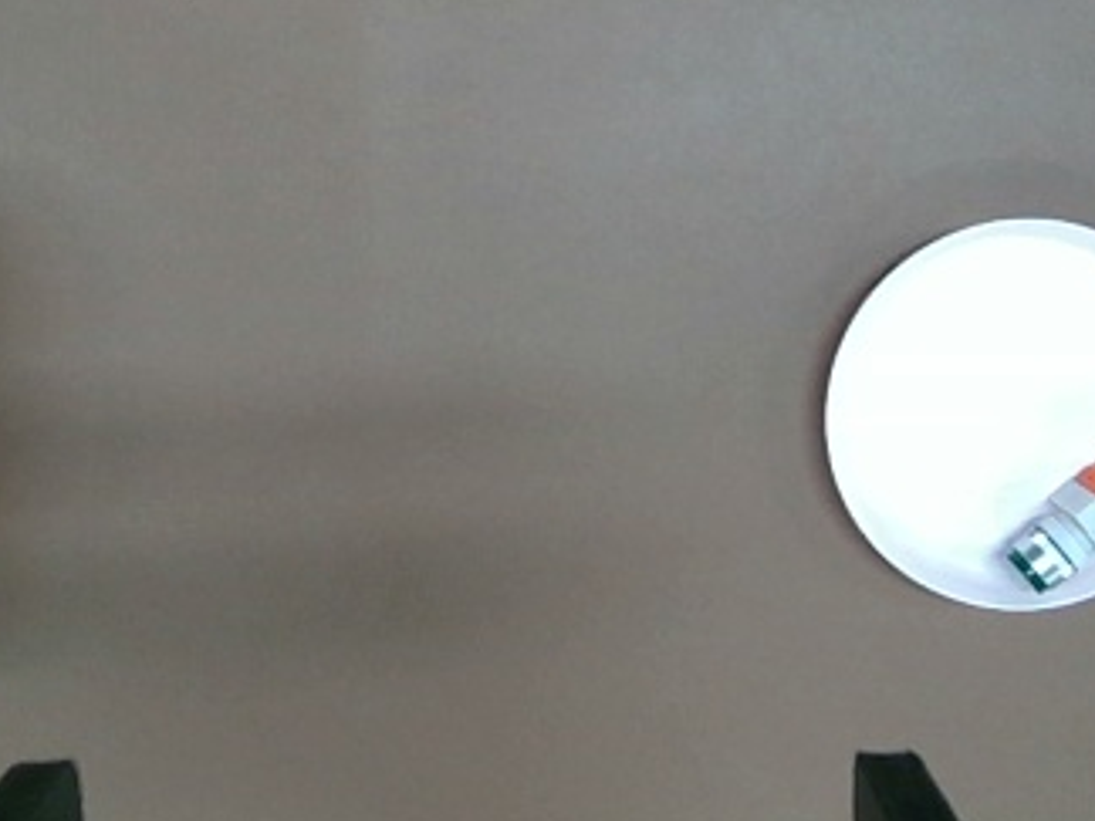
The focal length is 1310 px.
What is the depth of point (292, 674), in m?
0.644
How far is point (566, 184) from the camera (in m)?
0.623
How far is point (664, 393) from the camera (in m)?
0.629
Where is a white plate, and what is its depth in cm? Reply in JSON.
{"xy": [1025, 353], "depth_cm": 61.7}
